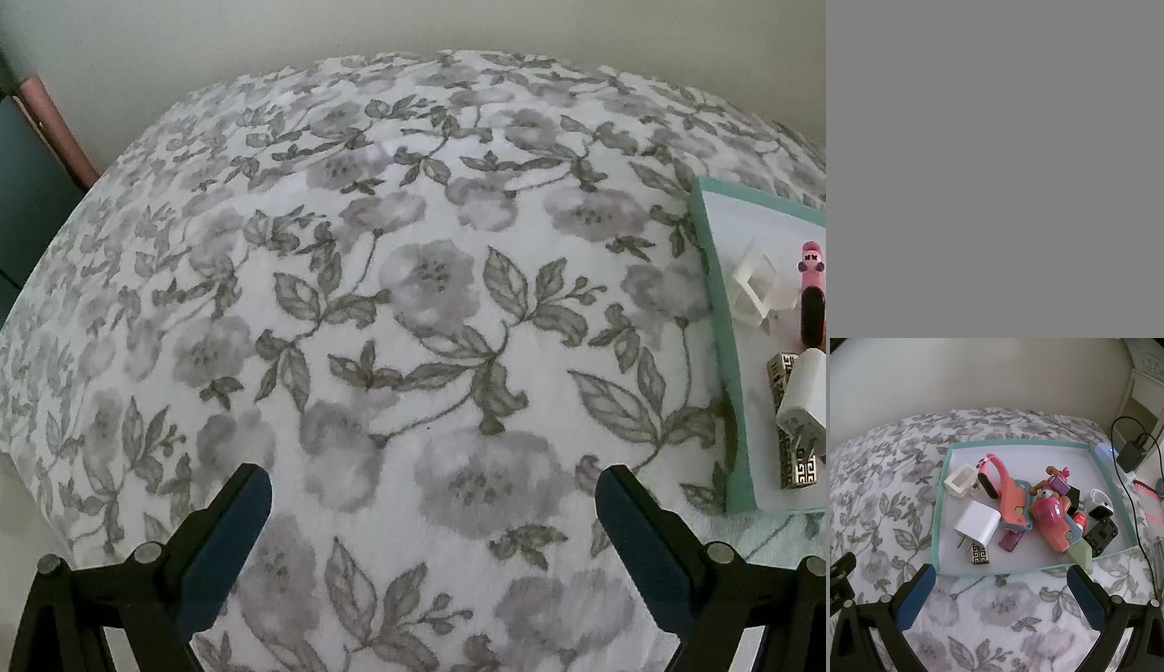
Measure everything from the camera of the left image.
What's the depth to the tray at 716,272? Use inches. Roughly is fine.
~8 inches.

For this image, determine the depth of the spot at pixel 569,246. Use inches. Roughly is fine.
~10 inches.

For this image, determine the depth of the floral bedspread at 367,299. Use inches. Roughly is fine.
~10 inches.

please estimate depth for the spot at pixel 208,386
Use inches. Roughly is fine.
~10 inches.

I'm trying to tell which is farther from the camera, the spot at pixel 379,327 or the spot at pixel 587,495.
The spot at pixel 379,327.

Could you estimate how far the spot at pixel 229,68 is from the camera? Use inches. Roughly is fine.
~23 inches.

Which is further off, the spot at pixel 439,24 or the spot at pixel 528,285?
The spot at pixel 439,24.

